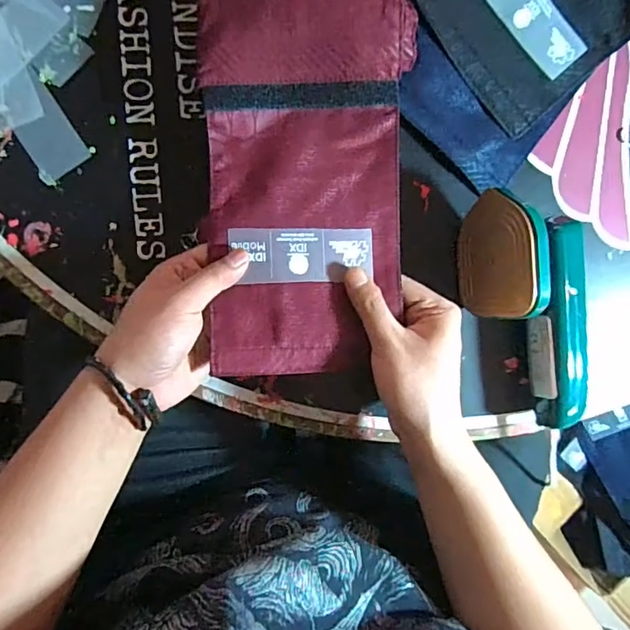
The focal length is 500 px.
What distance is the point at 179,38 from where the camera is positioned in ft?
1.286

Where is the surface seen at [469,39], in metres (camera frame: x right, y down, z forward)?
(0.125, -0.225, 0.409)

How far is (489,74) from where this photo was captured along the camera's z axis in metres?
0.413

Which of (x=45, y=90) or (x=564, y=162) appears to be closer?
(x=45, y=90)

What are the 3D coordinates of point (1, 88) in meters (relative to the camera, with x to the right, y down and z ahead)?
(-0.237, -0.171, 0.377)

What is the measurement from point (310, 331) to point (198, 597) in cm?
17.9

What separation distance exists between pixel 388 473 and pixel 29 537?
0.901 ft

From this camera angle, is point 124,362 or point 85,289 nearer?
point 124,362

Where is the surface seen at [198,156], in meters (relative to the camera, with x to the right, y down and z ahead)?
(-0.093, -0.126, 0.398)

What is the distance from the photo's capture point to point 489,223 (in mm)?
381

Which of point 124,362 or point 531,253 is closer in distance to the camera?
point 124,362

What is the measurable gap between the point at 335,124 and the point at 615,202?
0.263 metres

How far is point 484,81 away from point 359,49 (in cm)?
12.4

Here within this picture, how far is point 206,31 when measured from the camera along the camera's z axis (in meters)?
0.343

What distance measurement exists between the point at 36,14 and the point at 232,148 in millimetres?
185

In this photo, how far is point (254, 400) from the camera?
0.411 metres

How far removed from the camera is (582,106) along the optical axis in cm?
43.1

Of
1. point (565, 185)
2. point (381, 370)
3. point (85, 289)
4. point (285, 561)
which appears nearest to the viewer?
point (285, 561)

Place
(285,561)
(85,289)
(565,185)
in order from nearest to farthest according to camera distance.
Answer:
(285,561), (85,289), (565,185)

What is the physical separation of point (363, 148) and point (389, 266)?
0.088 m

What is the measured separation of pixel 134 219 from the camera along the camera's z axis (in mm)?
392

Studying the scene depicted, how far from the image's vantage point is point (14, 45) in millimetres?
376

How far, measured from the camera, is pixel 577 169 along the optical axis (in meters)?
0.433
